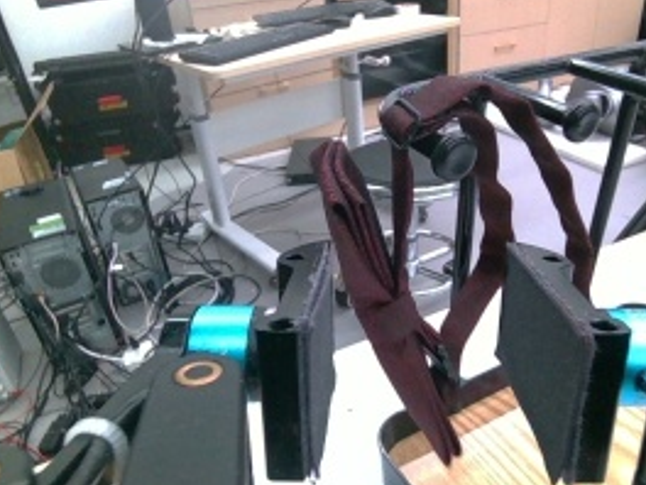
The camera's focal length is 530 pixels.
Need depth of the spot at pixel [231, 167] from the camera. I need it in meters.
2.47 m.
Estimate depth: the spot at pixel [612, 143]. I need it in meters.
0.25 m.
Is the spot at pixel [157, 131] further away from the camera than the spot at pixel [62, 226]? Answer yes or no.
Yes.
Please report the distance between the lens and the spot at pixel [182, 371]. I need it in meters.
0.07 m.
